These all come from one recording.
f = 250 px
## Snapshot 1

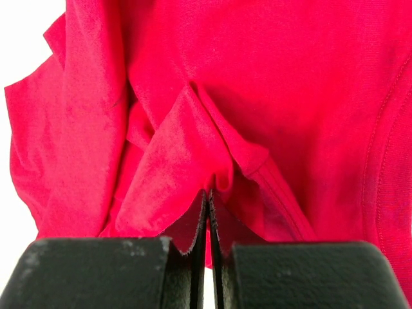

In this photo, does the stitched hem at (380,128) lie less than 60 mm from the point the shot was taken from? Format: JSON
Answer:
{"result": false}
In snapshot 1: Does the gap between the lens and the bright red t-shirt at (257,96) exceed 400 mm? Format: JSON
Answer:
{"result": false}
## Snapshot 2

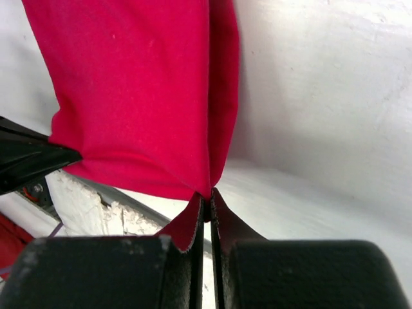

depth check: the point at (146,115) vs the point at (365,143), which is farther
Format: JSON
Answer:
{"result": "point at (146,115)"}
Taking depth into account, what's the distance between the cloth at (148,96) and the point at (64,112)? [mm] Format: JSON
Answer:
{"result_mm": 118}
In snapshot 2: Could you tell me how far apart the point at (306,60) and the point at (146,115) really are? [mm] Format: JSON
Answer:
{"result_mm": 124}
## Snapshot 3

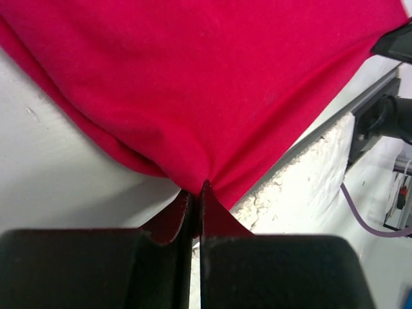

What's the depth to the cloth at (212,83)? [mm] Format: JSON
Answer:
{"result_mm": 148}
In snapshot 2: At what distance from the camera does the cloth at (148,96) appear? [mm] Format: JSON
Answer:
{"result_mm": 199}
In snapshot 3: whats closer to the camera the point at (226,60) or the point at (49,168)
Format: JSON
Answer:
{"result": "point at (49,168)"}
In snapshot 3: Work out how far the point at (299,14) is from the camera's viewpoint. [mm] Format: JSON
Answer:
{"result_mm": 172}
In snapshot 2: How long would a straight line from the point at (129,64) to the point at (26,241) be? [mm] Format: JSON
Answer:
{"result_mm": 513}
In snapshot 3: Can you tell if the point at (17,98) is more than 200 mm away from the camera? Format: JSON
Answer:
{"result": false}
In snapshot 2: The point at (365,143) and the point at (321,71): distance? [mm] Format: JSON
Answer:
{"result_mm": 47}
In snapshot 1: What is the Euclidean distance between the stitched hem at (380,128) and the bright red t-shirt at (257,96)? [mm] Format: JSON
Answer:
{"result_mm": 67}
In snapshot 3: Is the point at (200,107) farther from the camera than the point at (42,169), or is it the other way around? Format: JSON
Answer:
{"result": "point at (200,107)"}
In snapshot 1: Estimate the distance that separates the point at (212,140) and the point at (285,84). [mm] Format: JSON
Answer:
{"result_mm": 53}
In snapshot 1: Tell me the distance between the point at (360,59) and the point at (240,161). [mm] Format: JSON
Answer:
{"result_mm": 78}
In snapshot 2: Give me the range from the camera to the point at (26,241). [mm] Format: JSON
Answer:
{"result_mm": 518}
